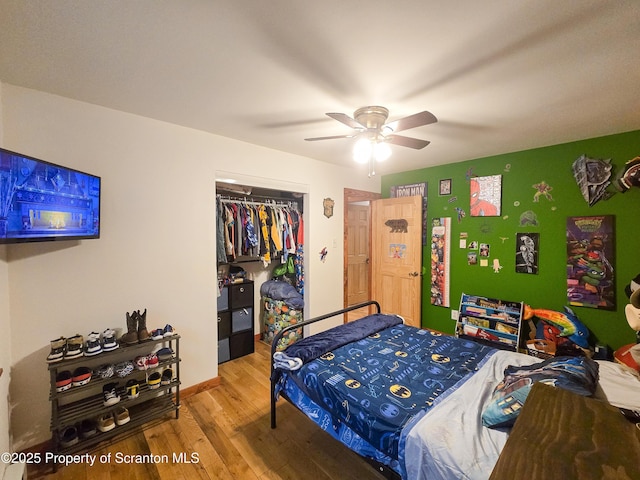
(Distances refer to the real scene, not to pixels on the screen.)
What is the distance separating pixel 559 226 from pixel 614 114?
1157 millimetres

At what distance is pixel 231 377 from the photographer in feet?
9.07

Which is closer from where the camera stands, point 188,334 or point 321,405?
point 321,405

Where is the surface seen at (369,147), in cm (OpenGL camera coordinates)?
(38, 71, -202)

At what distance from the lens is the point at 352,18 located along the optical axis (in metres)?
1.14

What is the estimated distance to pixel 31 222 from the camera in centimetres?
143

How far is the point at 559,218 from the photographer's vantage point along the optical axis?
282cm

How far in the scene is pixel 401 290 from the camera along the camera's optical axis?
3.93 meters

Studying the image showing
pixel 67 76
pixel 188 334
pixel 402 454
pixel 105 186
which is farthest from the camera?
pixel 188 334

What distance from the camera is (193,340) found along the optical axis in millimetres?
2447

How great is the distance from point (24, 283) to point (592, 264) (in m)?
4.74

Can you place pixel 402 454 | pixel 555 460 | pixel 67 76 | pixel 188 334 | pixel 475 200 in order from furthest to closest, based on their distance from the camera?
pixel 475 200, pixel 188 334, pixel 67 76, pixel 402 454, pixel 555 460

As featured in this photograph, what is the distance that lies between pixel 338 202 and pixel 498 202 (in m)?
1.98

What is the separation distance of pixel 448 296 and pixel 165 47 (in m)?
3.86

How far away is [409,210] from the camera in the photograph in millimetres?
3807

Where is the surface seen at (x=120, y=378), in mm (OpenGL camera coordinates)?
(-1471, -1021, -1933)

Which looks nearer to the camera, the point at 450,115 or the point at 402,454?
the point at 402,454

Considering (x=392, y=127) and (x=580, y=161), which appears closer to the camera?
(x=392, y=127)

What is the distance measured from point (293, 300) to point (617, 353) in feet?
9.99

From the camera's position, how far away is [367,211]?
17.8 ft

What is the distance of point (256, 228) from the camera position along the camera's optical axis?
3.19m

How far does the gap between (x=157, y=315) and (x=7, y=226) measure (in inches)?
47.3

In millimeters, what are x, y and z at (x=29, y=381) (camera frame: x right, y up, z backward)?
(-1914, -932, -1727)
